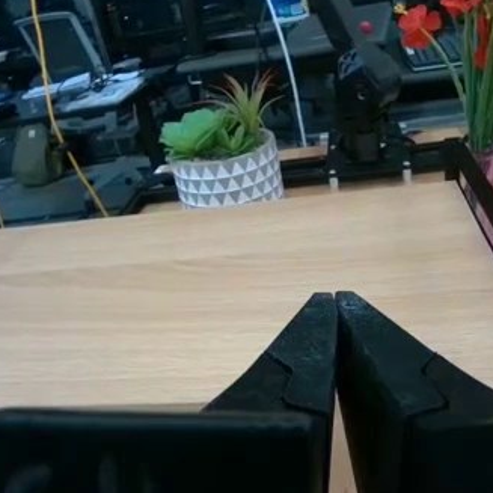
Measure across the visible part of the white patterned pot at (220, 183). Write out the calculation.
Actual size ≈ 12.7 cm
Edges: (175, 183), (279, 162)
Apparent size = √((279 − 175)² + (183 − 162)²) = 106 px
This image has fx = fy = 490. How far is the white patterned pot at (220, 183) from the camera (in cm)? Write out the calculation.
Distance from the camera = focal length × actual size / apparent size = 490 × 12.7 / 106 = 58.7 cm
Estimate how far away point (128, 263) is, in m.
0.334
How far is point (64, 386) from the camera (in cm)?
23.8
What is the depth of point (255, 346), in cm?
24.0
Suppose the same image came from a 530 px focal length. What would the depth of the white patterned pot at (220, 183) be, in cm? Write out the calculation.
Distance from the camera = focal length × actual size / apparent size = 530 × 12.7 / 106 = 63.5 cm
